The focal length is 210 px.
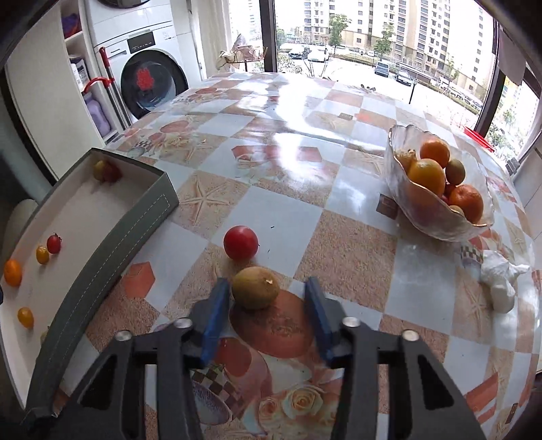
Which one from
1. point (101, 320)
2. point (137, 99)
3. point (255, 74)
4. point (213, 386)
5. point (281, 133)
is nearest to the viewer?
point (213, 386)

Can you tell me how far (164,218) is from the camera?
0.16 m

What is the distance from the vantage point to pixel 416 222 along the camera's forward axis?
133 mm

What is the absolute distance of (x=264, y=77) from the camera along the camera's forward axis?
0.39 metres

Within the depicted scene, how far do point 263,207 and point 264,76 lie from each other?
1.368 ft

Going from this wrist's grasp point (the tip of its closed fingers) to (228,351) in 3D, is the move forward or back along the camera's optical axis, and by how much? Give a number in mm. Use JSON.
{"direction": "back", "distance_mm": 23}

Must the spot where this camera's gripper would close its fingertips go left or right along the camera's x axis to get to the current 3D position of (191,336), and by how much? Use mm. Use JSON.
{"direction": "left", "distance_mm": 30}

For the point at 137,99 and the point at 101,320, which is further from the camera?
the point at 137,99

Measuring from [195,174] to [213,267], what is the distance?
0.348 feet

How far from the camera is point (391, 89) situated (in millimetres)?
2237

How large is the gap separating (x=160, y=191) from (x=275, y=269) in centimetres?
10.6

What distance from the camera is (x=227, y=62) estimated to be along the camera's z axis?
3.341 ft

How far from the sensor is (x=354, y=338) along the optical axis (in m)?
0.06

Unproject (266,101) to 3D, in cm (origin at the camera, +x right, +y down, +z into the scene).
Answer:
(0.2, -21.4, 29.3)

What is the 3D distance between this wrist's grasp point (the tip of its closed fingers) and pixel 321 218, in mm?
67

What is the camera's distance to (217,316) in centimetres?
8.8

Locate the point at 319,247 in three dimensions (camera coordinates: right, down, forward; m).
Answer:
(0.038, 0.011, 0.142)

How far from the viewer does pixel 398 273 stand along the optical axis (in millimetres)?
125

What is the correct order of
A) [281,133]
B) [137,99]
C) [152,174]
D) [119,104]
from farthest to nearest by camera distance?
1. [137,99]
2. [119,104]
3. [281,133]
4. [152,174]

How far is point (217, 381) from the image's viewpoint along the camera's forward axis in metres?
0.10

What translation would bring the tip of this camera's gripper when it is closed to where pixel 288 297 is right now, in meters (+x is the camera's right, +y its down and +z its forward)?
(0.013, 0.004, -0.005)

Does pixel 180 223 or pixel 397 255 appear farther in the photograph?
pixel 180 223

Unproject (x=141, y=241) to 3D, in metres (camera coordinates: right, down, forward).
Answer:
(-0.100, 0.008, 0.146)

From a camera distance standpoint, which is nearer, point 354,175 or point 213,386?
point 213,386

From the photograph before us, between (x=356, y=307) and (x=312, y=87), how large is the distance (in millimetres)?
402

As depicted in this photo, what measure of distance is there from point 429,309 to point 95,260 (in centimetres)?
23.7

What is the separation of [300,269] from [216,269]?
0.06m
